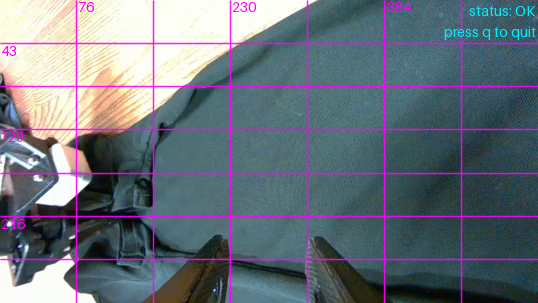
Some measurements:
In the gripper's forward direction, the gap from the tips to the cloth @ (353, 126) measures 4.2 inches.
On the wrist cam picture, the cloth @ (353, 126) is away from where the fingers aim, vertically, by 0.3 inches up.
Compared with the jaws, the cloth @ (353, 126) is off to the right.
